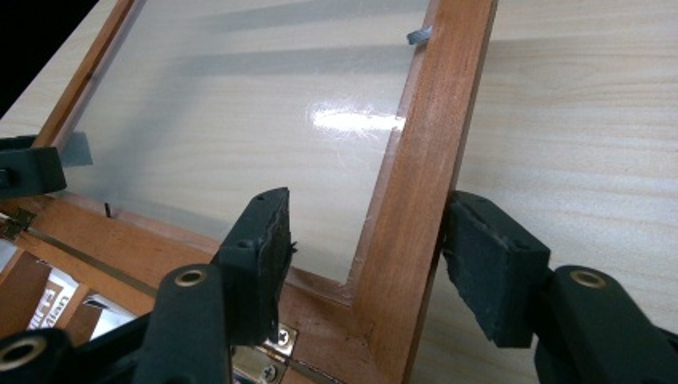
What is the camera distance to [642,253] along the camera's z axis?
0.116 m

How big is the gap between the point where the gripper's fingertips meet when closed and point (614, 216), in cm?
9.1

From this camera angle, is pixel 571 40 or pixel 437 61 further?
pixel 571 40

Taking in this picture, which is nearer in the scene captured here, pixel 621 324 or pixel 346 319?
pixel 621 324

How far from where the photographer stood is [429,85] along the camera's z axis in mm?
102

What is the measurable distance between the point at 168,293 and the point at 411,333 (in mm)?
51

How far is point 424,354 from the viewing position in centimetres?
12.7

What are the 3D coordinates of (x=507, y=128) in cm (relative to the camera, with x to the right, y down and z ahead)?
(7.6, -2.8, 15.6)

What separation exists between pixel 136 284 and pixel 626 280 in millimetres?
163

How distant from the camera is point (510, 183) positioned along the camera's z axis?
144mm

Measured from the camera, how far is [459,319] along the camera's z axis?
0.128 meters

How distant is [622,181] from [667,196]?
0.013 meters

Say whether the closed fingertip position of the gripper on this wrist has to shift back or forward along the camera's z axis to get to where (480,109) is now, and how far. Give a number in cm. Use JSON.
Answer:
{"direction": "forward", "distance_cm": 5.3}

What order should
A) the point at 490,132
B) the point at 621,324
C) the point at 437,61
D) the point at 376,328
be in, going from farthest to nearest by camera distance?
the point at 490,132 → the point at 437,61 → the point at 376,328 → the point at 621,324

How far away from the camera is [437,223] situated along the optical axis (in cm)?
8.5

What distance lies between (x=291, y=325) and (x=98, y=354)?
0.130 ft

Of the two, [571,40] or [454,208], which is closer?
[454,208]

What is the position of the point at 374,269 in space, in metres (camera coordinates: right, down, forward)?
(0.009, 0.019, 0.087)

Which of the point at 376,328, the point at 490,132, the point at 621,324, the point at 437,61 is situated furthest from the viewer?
the point at 490,132

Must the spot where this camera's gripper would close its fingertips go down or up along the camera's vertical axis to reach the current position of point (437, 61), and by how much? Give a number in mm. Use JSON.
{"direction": "up", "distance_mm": 46}

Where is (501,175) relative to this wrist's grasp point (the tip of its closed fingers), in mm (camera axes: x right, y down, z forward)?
(60, -13, 35)

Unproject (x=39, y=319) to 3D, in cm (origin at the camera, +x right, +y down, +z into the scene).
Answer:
(-14.3, 6.1, 16.5)

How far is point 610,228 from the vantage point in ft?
0.403

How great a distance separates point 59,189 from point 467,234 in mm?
200

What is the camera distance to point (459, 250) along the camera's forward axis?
0.086 metres

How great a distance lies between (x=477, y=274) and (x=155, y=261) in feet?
0.352

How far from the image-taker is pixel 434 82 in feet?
0.333
